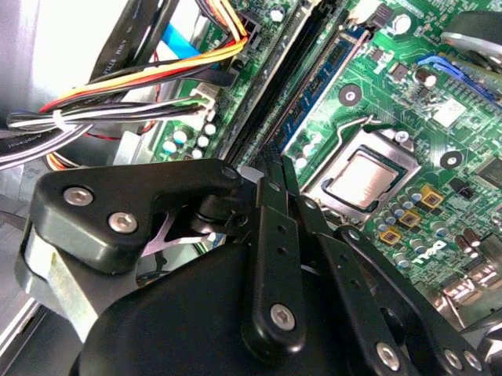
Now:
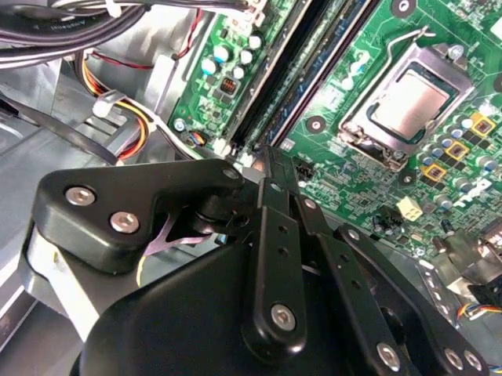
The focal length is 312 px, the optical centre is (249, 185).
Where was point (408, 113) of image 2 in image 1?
[361, 186]
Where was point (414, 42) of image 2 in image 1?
[361, 128]
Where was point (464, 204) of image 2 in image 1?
[422, 261]
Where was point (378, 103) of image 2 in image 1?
[332, 178]
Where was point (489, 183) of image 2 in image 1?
[444, 244]
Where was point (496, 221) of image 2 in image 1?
[454, 276]
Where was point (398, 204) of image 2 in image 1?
hidden
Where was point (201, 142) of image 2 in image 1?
hidden
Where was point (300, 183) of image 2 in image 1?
hidden
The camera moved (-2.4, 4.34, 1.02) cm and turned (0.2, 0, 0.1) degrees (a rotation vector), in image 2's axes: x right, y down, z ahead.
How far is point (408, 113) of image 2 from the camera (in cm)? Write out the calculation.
In image 1: (361, 186)
Lens distortion: small
Corrected for the turn = (361, 186) rotated by (-0.2, 0, -0.1) degrees = (361, 187)
Shift in y = 187 - 113 = 74 px
Pixels from centre = 187 - 185 = 2 px
Depth = (focal length * move down - pixels from centre * move ahead) / shift = (312 * 4.34 - 2 * 1.02) / 74 = (1354.08 - 2.04) / 74 = 1352.04 / 74 = 18.3 cm
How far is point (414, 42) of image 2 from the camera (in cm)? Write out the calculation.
In image 1: (361, 128)
Lens distortion: small
Corrected for the turn = (361, 128) rotated by (-0.2, 0, -0.1) degrees = (361, 129)
Shift in y = 129 - 42 = 87 px
Pixels from centre = 129 - 185 = -56 px
Depth = (focal length * move down - pixels from centre * move ahead) / shift = (312 * 4.34 - (-56) * 1.02) / 87 = (1354.08 - (-57.12)) / 87 = 1411.2 / 87 = 16.2 cm
